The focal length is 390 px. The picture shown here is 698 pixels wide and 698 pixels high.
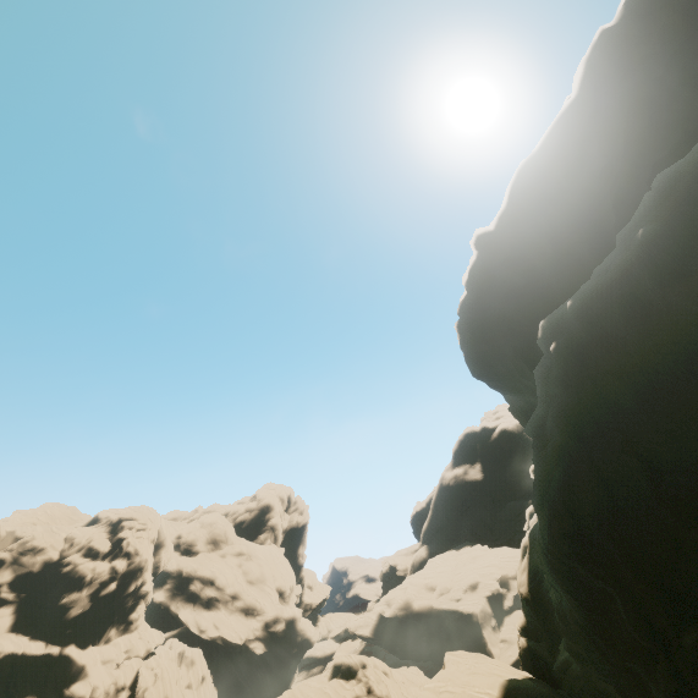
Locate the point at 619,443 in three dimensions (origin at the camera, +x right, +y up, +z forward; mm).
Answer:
(8306, -2909, 11931)

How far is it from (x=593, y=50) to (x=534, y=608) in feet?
142

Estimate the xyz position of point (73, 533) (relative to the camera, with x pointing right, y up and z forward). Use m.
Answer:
(-42.59, -28.67, 60.28)

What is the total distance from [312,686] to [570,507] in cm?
3980

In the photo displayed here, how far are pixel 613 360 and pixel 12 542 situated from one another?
3126 inches

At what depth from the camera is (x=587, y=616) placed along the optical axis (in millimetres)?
12905

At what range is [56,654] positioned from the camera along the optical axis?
153 feet

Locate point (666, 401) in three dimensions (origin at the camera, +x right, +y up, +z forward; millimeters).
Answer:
(8972, -1498, 10969)

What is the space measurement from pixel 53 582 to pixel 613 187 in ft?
258

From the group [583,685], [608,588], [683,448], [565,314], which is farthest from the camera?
[583,685]

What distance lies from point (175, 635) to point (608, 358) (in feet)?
271

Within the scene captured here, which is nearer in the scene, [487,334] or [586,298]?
[586,298]

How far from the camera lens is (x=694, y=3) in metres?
24.9

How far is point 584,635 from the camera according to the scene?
13540 millimetres

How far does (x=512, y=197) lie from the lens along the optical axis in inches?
1374

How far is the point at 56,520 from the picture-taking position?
7032 centimetres

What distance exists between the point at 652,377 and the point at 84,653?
220 feet

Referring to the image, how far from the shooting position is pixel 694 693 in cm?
983

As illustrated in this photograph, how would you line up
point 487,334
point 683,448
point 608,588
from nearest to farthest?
point 683,448, point 608,588, point 487,334

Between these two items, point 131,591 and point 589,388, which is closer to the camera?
point 589,388

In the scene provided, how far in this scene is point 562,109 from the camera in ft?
103

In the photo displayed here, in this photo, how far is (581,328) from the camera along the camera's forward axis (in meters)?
12.8

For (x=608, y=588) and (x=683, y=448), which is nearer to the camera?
(x=683, y=448)
